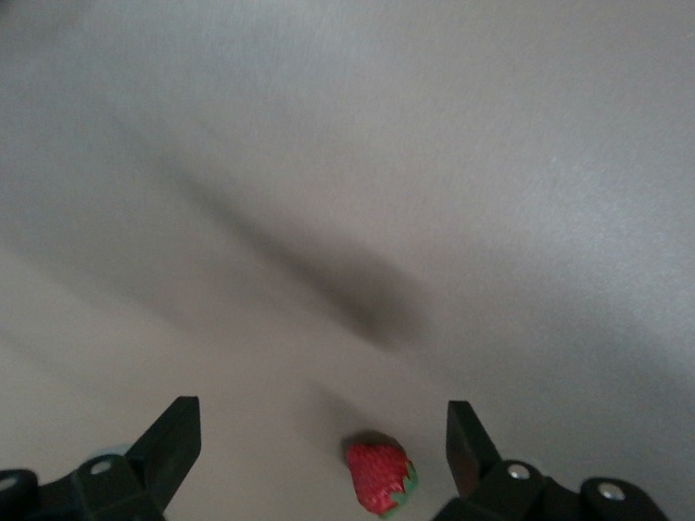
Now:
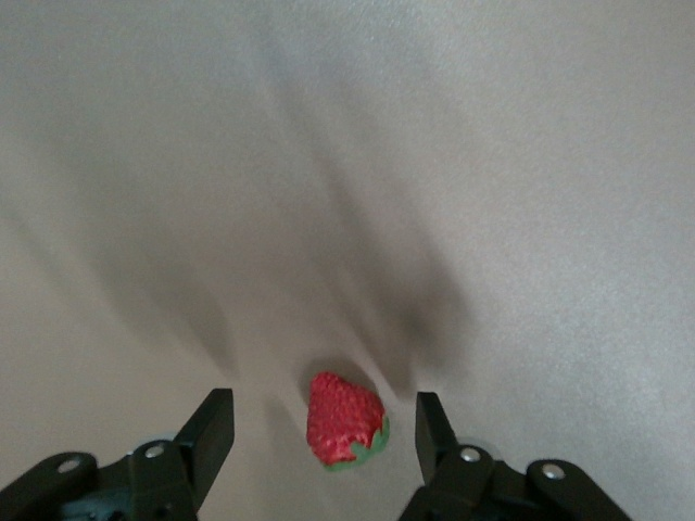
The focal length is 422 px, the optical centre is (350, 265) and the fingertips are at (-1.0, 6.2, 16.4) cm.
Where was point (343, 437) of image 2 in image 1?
[382, 492]
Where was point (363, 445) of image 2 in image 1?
[399, 492]
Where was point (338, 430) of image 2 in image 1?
[377, 488]
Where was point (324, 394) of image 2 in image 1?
[358, 464]
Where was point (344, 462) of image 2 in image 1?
[391, 509]
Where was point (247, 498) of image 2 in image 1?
out of view
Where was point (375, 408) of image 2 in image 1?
[398, 460]
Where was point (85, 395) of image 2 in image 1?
out of view
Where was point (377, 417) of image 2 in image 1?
[401, 465]
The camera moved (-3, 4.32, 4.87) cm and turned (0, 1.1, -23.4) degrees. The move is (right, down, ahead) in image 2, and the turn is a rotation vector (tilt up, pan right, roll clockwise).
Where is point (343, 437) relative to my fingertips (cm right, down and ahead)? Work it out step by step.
Match in image 1: (382, 492)
Lens distortion: small
Without the rotation = (382, 492) rotated by (0, -1.1, 23.4) degrees = (281, 485)
Shift in x = 281 - 343 = -62 px
Pixels from centre = 281 - 350 = -69 px
Depth = (focal length * move right - pixels from centre * move ahead) / shift = (422 * (-3) - (-69) * 4.87) / (-62) = (-1266 - (-336.03)) / (-62) = -929.97 / (-62) = 15.0 cm
Right of the camera = (x - centre x) * depth / focal length = (343 - 350) * 15.0 / 422 = -0.2 cm
Down from the camera = (y - centre y) * depth / focal length = (437 - 265) * 15.0 / 422 = 6.1 cm
Offset = (right, down, depth) - fingertips = (-0.2, 6.1, 15.0) - (-1.0, 6.2, 16.4) = (0.8, -0.1, -1.4) cm
Between the fingers? yes
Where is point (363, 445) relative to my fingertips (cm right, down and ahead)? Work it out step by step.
Match in image 1: (399, 492)
Lens distortion: small
Without the rotation = (399, 492) rotated by (0, -1.1, 23.4) degrees = (297, 491)
Shift in x = 297 - 363 = -66 px
Pixels from centre = 297 - 350 = -53 px
Depth = (focal length * move right - pixels from centre * move ahead) / shift = (422 * (-3) - (-53) * 4.87) / (-66) = (-1266 - (-258.11)) / (-66) = -1007.89 / (-66) = 15.3 cm
Right of the camera = (x - centre x) * depth / focal length = (363 - 350) * 15.3 / 422 = 0.5 cm
Down from the camera = (y - centre y) * depth / focal length = (445 - 265) * 15.3 / 422 = 6.5 cm
Offset = (right, down, depth) - fingertips = (0.5, 6.5, 15.3) - (-1.0, 6.2, 16.4) = (1.5, 0.3, -1.1) cm
Between the fingers? yes
